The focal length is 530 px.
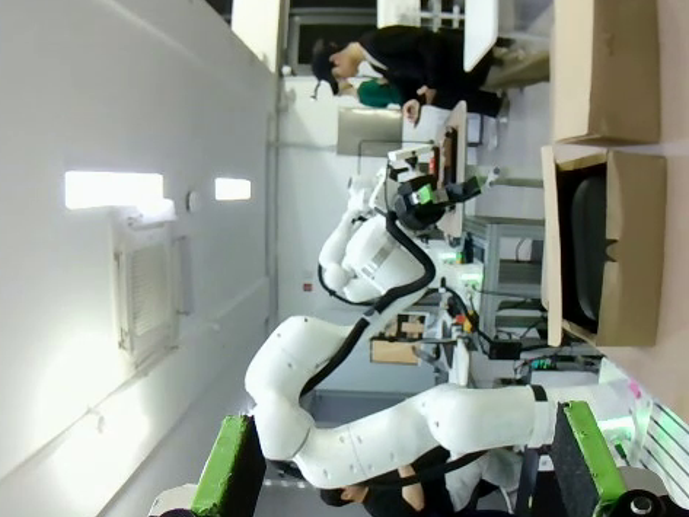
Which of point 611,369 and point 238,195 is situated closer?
point 611,369

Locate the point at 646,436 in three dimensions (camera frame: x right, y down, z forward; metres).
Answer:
(0.531, 0.310, 0.799)

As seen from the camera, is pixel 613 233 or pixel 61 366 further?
pixel 61 366

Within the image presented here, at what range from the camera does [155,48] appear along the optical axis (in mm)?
2864

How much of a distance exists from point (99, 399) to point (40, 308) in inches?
26.76

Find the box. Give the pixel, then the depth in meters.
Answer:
[608,259], 0.636 meters

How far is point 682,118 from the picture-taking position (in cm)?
52.2

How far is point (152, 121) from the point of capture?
2.96 m

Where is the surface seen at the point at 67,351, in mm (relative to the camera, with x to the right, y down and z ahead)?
(-1251, 402, 2156)

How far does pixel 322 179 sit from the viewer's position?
584.6 centimetres

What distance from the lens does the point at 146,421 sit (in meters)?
2.91

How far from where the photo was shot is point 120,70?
2.50m

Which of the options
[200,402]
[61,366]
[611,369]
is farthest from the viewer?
[200,402]

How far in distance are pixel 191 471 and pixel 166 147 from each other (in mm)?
2283

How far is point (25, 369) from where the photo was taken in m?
1.84

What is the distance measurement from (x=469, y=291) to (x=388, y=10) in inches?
141.66

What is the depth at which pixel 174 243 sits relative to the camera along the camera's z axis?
3.36 m

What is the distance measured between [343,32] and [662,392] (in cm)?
601.1
